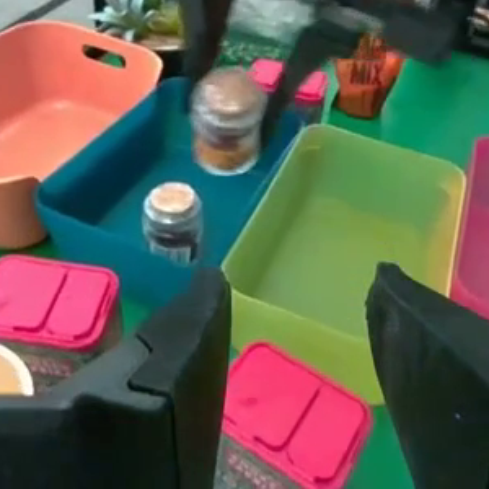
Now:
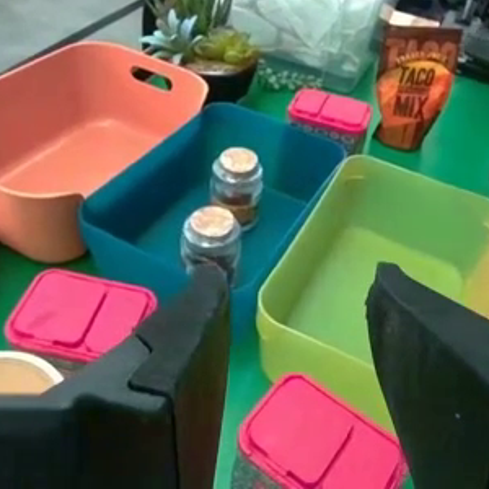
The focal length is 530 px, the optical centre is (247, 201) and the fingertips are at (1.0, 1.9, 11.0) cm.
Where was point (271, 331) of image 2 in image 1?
[236, 303]
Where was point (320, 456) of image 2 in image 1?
[286, 420]
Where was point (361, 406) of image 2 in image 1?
[325, 369]
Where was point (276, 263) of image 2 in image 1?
[239, 235]
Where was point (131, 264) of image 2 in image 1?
[92, 246]
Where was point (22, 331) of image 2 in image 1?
out of view
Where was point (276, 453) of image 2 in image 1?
[243, 421]
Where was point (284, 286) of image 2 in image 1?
[248, 257]
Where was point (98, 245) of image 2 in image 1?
[58, 228]
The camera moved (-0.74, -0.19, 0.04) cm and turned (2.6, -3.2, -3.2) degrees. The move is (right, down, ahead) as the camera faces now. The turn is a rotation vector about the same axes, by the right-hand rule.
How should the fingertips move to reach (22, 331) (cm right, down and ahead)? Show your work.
Same point in image 1: out of view, so can't triangulate
Depth ≈ 25.5 cm
Right of the camera = (x − centre x) × depth ÷ focal length = (22 − 247) × 25.5 ÷ 530 = -10.8 cm
Down from the camera = (y − centre y) × depth ÷ focal length = (331 − 201) × 25.5 ÷ 530 = 6.3 cm
Offset = (right, down, depth) − fingertips = (-10.8, 6.3, 25.5) − (1.0, 1.9, 11.0) = (-11.8, 4.4, 14.5) cm
Between the fingers? no
